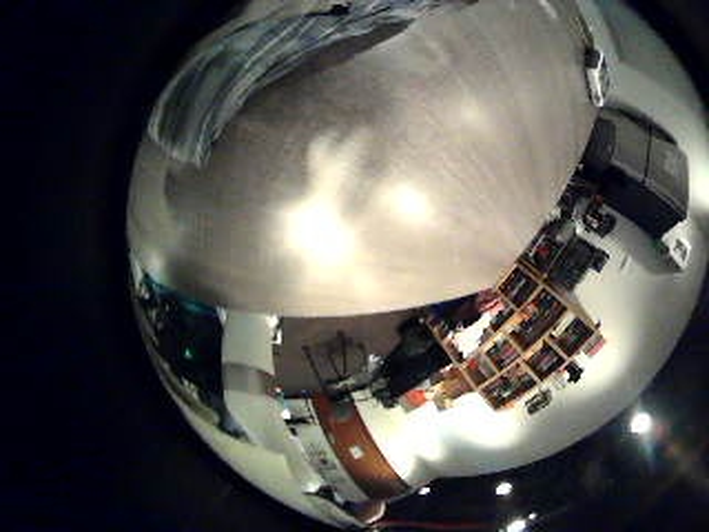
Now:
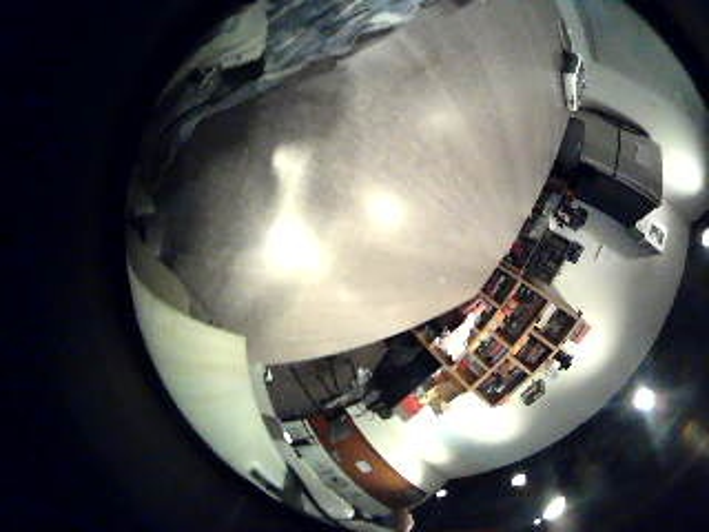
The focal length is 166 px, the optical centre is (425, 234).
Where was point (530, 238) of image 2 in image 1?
[556, 242]
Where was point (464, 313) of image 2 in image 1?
[480, 311]
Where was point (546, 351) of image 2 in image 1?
[558, 360]
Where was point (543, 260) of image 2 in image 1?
[568, 266]
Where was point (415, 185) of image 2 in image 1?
[435, 166]
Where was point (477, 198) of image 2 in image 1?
[496, 186]
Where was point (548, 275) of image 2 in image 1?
[570, 283]
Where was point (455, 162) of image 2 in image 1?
[473, 149]
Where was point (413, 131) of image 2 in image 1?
[433, 119]
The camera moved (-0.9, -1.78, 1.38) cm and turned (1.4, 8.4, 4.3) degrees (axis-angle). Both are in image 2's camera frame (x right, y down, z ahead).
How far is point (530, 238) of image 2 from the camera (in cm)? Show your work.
In image 1: (556, 242)
Lens distortion: too large to triangulate
Depth by eye ~ 181.3 cm
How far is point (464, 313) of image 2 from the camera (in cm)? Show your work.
In image 1: (480, 311)
Lens distortion: too large to triangulate
Depth by eye ~ 129.9 cm
